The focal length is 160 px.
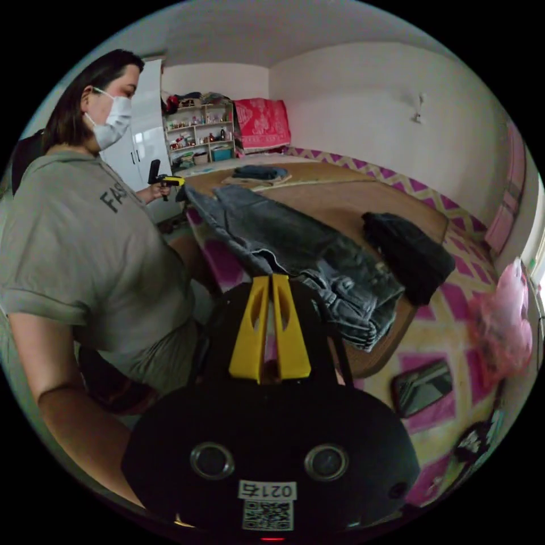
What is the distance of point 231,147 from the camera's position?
2.802 meters

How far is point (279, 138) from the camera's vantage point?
2.674 m

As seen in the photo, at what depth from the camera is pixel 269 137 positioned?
103.25 inches

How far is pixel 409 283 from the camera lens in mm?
390

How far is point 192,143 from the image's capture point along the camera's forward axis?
92.51 inches
